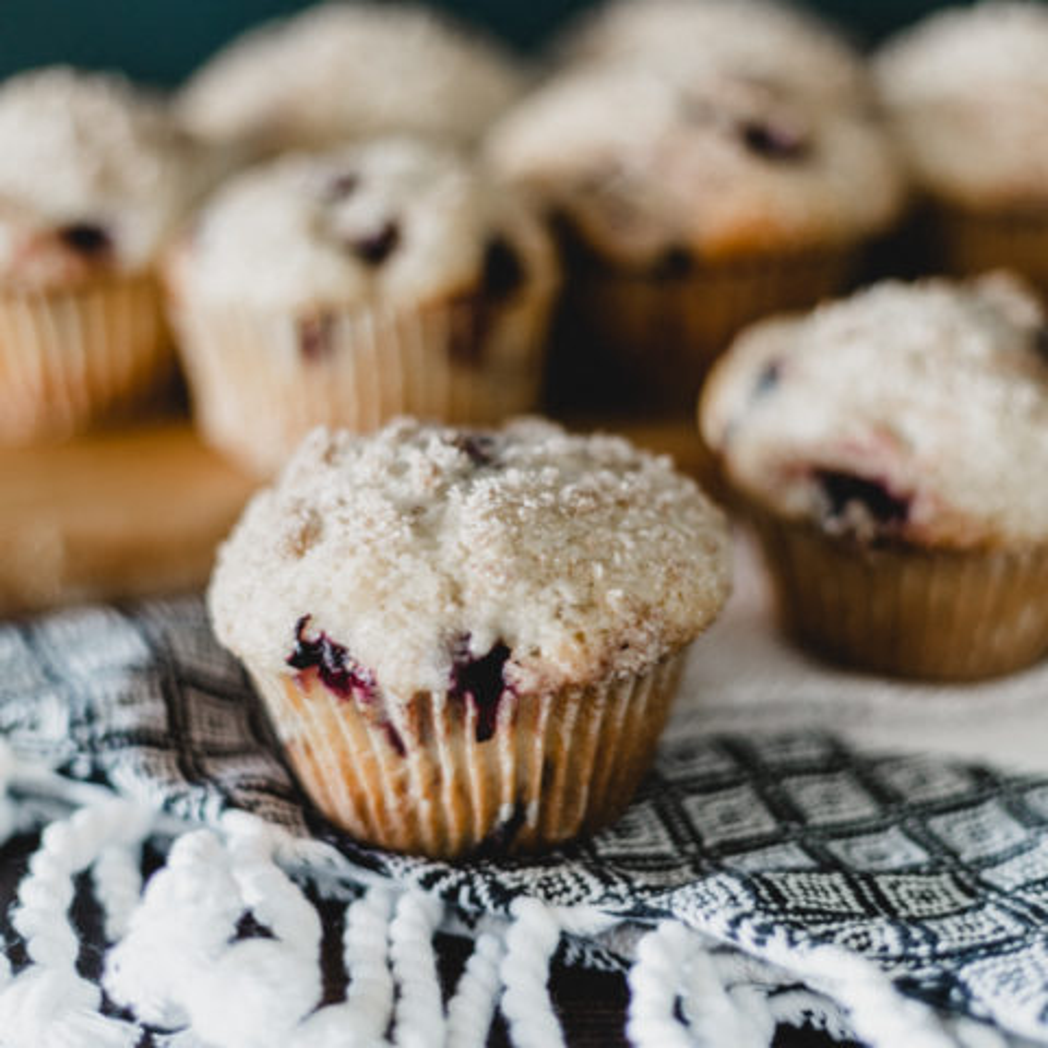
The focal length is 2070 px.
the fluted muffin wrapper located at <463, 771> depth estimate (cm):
31
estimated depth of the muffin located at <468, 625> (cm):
29
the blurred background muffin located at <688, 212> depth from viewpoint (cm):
41
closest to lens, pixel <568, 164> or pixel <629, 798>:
pixel <629, 798>
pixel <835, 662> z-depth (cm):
39
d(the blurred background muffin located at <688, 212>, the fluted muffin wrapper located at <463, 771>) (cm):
15
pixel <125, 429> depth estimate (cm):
44
